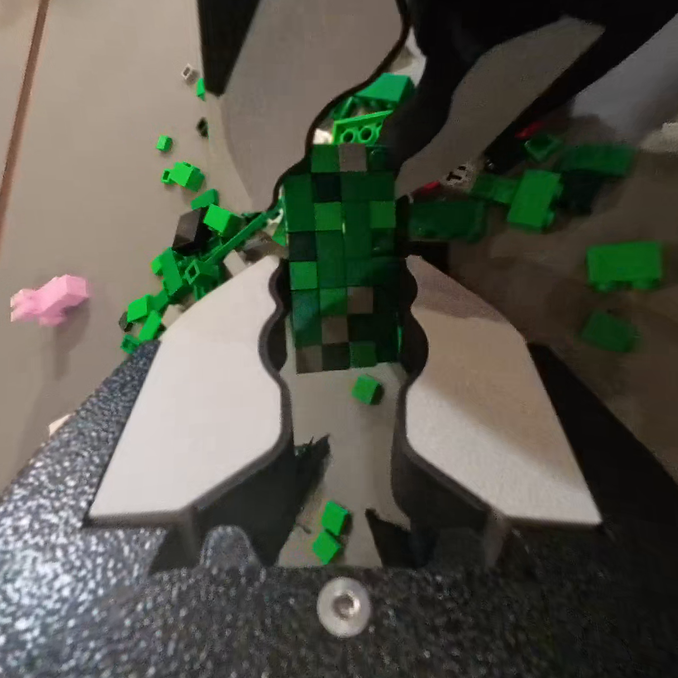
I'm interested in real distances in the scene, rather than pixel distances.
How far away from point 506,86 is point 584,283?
58mm

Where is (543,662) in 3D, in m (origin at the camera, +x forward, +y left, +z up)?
(0.049, -0.021, -0.032)

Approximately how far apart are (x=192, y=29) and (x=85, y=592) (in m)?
0.283

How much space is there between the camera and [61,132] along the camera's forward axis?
0.316 meters

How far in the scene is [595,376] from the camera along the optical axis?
4.81 inches

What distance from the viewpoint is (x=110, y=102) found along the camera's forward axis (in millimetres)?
281

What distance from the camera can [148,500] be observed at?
2.63 inches

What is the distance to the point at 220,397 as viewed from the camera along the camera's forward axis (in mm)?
82

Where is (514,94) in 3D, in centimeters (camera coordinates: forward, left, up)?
(10.3, -4.3, 6.0)

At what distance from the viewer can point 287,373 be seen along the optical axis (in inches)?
7.11

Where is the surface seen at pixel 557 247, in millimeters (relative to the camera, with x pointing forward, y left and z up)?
(129, -64, 28)

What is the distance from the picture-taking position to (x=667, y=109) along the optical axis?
0.380 ft

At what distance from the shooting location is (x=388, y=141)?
125mm

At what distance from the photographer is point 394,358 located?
0.131 m
